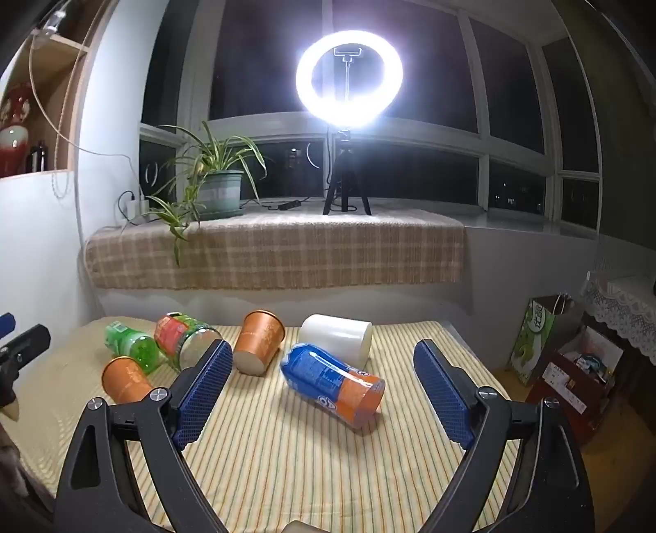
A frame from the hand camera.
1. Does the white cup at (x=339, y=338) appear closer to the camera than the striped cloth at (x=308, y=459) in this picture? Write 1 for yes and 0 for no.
0
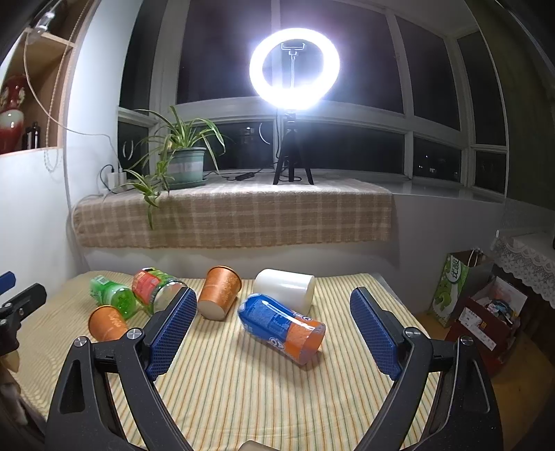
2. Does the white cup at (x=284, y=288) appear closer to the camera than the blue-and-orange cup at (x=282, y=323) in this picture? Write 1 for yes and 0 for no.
0
